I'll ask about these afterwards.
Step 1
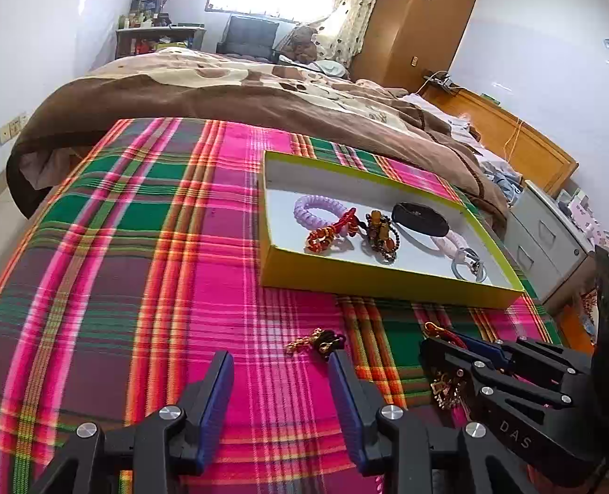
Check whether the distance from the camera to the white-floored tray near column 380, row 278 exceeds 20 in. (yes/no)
No.
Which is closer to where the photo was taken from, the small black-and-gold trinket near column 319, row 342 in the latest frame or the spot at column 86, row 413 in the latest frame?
spot at column 86, row 413 in the latest frame
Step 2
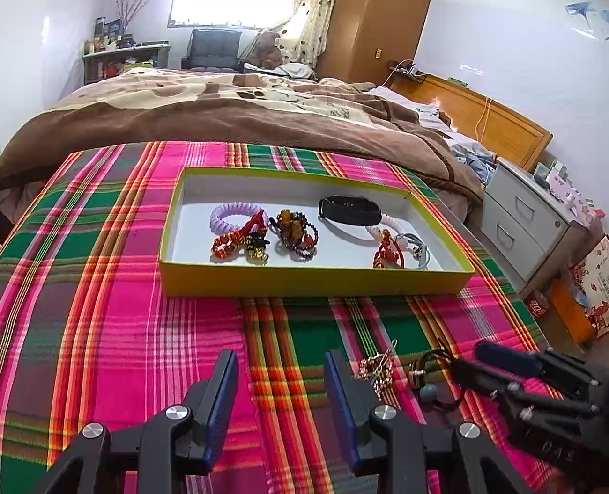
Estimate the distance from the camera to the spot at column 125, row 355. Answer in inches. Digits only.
5.6
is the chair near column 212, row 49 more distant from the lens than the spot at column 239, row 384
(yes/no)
Yes.
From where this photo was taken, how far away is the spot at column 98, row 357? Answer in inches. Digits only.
5.3
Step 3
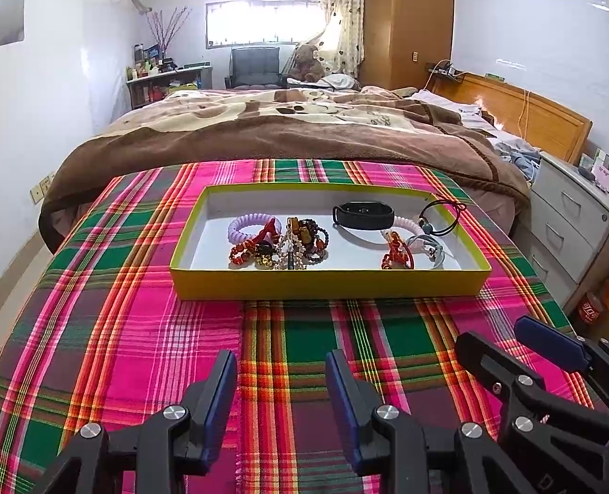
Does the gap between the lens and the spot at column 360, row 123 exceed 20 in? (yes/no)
Yes.
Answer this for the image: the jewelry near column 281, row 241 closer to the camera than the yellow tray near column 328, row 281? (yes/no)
No.
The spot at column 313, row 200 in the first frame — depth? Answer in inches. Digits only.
10.9
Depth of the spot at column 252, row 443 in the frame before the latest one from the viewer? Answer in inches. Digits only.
4.9
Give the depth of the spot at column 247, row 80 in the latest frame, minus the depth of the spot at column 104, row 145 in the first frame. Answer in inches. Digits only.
81.9
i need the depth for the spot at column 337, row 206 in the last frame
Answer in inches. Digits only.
12.2
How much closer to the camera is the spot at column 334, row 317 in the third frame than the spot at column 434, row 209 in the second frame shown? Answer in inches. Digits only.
8.1
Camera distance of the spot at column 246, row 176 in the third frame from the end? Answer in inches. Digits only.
11.5
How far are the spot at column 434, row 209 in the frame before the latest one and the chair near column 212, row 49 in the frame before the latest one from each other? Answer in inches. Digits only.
106.7
